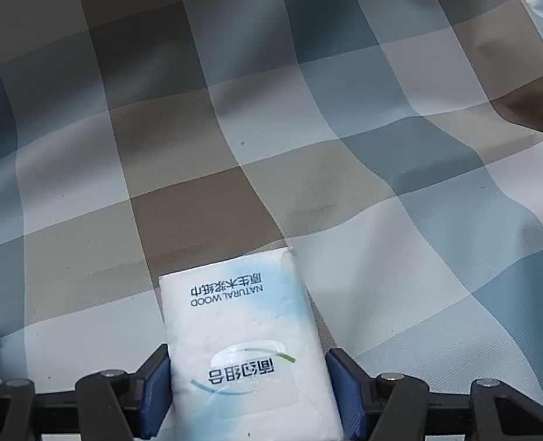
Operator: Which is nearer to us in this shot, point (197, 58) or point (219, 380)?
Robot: point (219, 380)
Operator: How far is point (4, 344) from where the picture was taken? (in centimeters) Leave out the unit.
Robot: 16.3
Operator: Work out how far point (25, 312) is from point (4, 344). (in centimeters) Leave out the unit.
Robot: 1.9
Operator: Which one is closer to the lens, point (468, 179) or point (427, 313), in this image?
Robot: point (427, 313)
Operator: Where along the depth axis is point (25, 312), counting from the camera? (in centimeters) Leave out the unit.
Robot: 17.6
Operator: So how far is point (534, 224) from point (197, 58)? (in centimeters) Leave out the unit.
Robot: 21.6
